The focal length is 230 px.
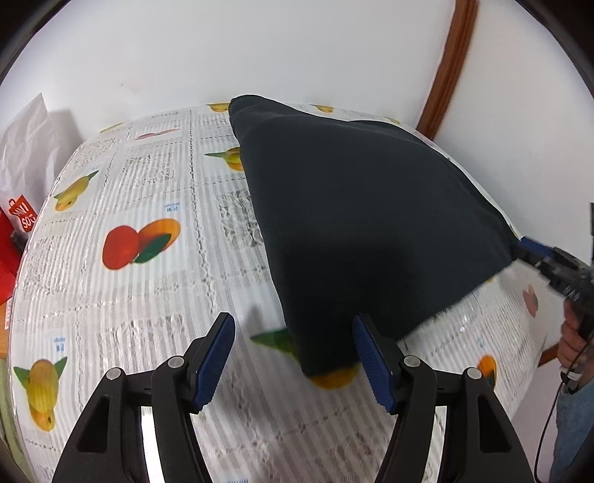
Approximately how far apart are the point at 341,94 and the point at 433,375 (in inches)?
24.79

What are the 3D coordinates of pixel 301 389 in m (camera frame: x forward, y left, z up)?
(0.125, -0.004, -0.083)

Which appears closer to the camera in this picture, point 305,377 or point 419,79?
point 305,377

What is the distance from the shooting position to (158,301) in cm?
14.2

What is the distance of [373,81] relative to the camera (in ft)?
1.502

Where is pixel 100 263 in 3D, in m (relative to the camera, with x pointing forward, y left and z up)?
(0.147, 0.172, -0.006)

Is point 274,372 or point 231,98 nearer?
point 274,372

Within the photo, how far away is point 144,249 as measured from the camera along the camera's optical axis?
0.166m

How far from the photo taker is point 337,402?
4.82 inches

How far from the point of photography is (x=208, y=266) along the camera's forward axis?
169mm

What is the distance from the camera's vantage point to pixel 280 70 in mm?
381

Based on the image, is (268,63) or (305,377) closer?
(305,377)

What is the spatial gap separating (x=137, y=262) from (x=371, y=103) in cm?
67.3

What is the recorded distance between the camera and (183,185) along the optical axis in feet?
0.723

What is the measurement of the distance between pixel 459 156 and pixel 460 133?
3.30 inches

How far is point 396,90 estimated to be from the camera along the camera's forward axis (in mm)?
492

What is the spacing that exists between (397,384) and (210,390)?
69mm
